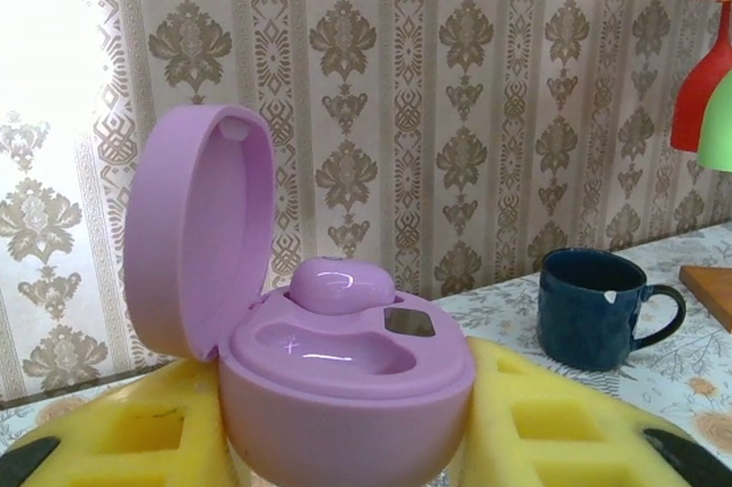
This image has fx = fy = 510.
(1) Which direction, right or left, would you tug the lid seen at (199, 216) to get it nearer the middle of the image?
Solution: right
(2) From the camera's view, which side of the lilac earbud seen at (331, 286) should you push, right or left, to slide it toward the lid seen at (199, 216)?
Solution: right
